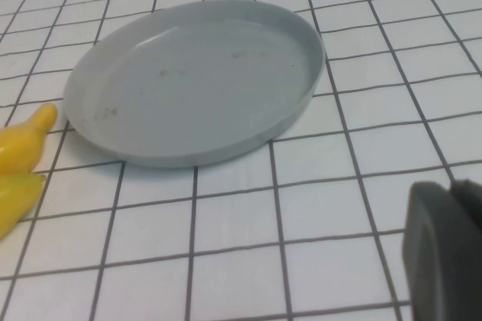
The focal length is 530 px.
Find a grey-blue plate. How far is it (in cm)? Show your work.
Pixel: (197, 83)
Edge pixels: (64, 115), (325, 55)
Size in pixels = √((325 - 64)² + (115 - 55)²) = 268 px
Real size ≈ 18.7 cm
Distance = focal length · real size / size in pixels = 530 · 18.7 / 268 = 37.0 cm
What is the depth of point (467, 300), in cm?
6.3
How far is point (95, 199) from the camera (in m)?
0.323
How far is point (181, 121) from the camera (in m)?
0.366
